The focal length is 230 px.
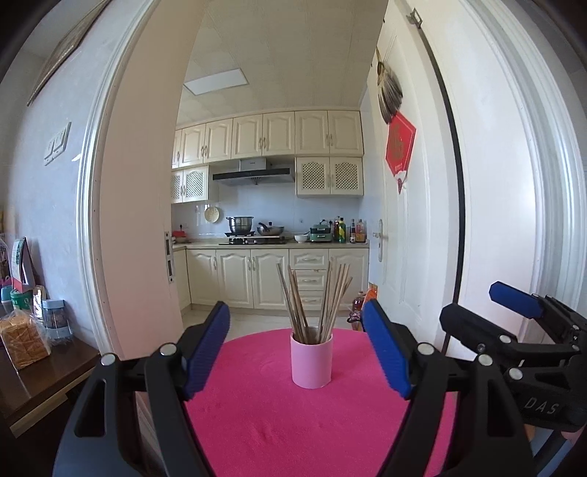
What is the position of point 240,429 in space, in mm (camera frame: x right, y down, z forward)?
(-89, 296, 265)

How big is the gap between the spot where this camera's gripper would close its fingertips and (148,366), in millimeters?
88

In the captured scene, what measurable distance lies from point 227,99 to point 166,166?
6.471 ft

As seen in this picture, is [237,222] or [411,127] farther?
[237,222]

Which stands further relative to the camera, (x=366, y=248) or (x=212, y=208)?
(x=212, y=208)

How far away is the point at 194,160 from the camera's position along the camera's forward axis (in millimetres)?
2449

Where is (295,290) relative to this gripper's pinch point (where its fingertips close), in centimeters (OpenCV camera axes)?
(0.1, 5.7, 32.9)

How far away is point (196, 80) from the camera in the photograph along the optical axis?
148.6 cm

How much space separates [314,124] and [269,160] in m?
0.68

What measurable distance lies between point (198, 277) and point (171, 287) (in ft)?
6.74

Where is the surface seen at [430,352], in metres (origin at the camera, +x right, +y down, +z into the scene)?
(0.054, 0.043, 0.071)

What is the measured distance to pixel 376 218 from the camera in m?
1.92

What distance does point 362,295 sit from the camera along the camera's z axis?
82.35 inches

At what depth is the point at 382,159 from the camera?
3.823ft

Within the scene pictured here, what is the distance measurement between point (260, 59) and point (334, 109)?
1134 millimetres

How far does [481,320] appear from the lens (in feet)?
0.28

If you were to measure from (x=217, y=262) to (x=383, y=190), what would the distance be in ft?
6.23

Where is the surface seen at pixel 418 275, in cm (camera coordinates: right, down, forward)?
(45.1, 11.1, 73.7)

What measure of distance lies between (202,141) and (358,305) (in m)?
2.57

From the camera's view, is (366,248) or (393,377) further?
(366,248)

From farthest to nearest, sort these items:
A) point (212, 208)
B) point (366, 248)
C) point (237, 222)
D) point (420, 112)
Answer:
point (212, 208), point (237, 222), point (366, 248), point (420, 112)

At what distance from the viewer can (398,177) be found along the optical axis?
0.91 m

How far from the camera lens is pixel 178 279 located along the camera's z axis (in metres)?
2.24

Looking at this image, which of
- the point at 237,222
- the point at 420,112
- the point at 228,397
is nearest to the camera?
the point at 228,397

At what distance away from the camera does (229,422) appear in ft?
0.92

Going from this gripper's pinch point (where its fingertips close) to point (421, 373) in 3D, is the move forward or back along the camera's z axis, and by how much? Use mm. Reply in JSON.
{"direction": "back", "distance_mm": 66}

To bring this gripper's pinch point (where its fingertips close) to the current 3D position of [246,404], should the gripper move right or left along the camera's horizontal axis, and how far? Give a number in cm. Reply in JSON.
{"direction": "left", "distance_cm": 8.9}
